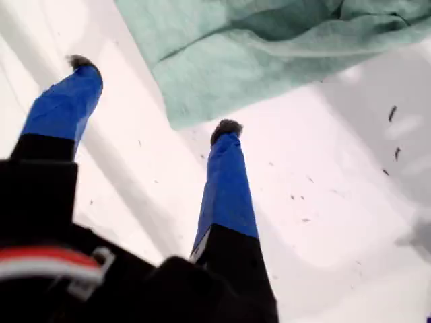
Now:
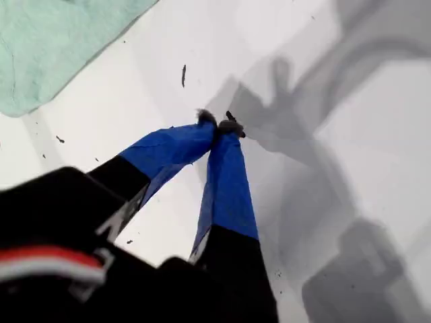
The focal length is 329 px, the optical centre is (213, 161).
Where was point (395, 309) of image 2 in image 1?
out of view
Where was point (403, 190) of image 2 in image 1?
out of view
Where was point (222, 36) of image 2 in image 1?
out of view
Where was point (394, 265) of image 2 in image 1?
out of view
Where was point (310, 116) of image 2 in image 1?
out of view
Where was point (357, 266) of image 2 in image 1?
out of view
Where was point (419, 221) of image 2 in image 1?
out of view
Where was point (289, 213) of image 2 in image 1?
out of view
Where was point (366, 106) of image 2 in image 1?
out of view
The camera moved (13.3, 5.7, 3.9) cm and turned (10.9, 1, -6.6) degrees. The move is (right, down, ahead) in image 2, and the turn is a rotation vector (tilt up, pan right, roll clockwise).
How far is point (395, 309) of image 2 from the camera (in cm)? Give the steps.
Match in image 1: out of view, so can't triangulate
Depth by eye ≈ 13.8 cm
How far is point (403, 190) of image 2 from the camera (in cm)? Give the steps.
Match in image 1: out of view, so can't triangulate
Depth by eye ≈ 12.4 cm
